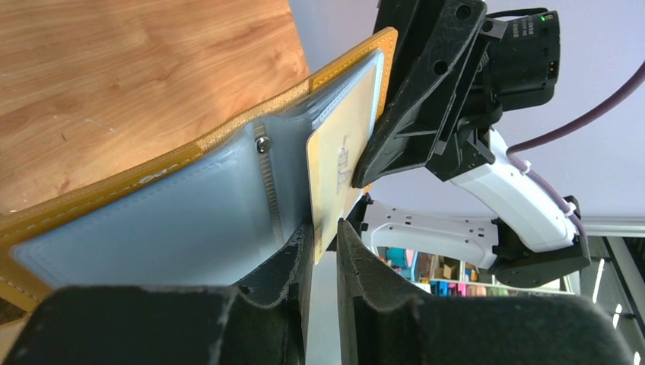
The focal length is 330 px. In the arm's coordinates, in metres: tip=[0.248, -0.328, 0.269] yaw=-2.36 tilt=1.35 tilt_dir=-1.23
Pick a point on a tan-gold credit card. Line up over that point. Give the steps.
Tan-gold credit card: at (340, 145)
Where the gripper would land: (45, 231)
Offset right in the image ≈ -0.018 m, after correcting for the viewing angle (in raw pixels, the point is right of the landing spot)
Offset up in the image ≈ 0.030 m
Image right, in the arm's axes = (cos(yaw), sin(yaw)) = (cos(-2.36), sin(-2.36)) = (-0.710, -0.704)
Image up, in the arm's axes = (-sin(yaw), cos(yaw)) = (0.704, -0.710)
Move = offset right × image right + offset up × image up = -0.018 × (-0.710, -0.704) + 0.030 × (0.704, -0.710) = (0.034, -0.009) m
Target = tip + move = (0.248, -0.328) + (0.034, -0.009) = (0.282, -0.337) m
Length of the move = √(0.034² + (-0.009)²) = 0.035 m
Lined up before moving (within 0.02 m)? 0.035 ≥ 0.02, so no
